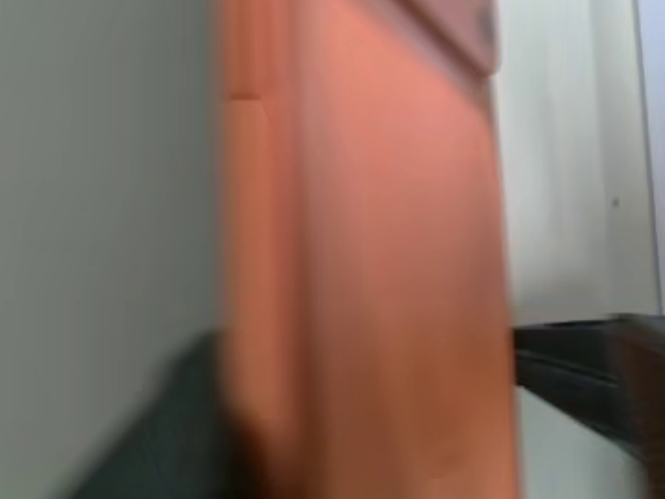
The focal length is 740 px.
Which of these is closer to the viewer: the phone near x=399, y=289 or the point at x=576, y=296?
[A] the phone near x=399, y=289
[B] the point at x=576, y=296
A
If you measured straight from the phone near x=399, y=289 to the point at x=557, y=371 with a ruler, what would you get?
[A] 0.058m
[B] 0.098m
A
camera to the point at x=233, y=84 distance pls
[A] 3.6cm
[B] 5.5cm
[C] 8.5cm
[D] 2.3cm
C
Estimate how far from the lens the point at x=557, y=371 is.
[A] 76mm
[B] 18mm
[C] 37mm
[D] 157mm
D
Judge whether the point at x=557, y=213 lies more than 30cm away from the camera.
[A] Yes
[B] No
B
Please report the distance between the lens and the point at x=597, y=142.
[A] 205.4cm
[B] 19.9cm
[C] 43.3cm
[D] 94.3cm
B
